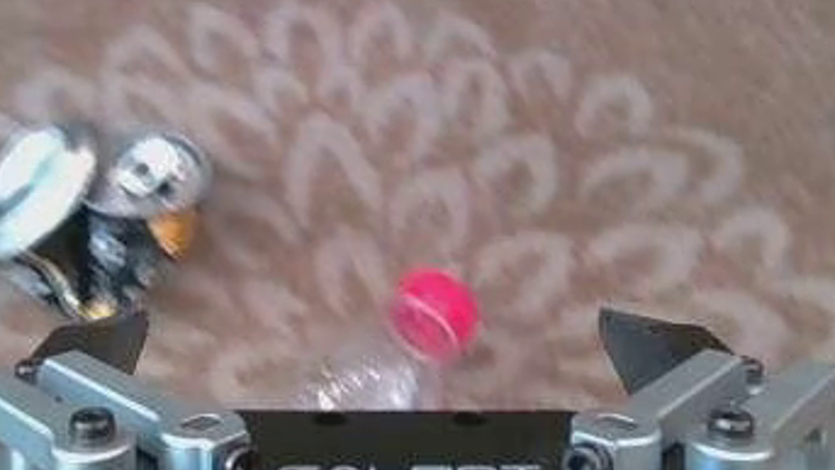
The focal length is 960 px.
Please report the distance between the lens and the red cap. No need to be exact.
Approximately 14 in.
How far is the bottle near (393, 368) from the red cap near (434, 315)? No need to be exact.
Approximately 1 in.
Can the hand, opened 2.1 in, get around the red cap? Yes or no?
Yes.
